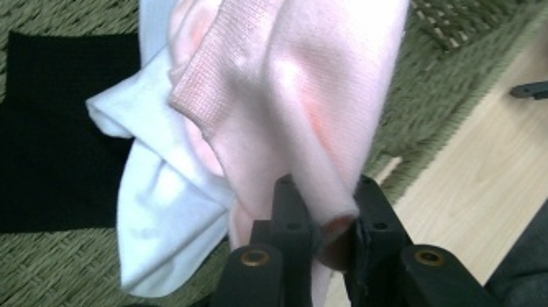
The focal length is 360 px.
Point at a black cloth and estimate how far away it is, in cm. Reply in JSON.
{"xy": [33, 166], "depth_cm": 20.1}
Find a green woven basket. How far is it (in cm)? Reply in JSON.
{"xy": [31, 283], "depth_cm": 21.3}
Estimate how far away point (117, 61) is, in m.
0.229
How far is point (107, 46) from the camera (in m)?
0.229
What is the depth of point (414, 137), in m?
0.195
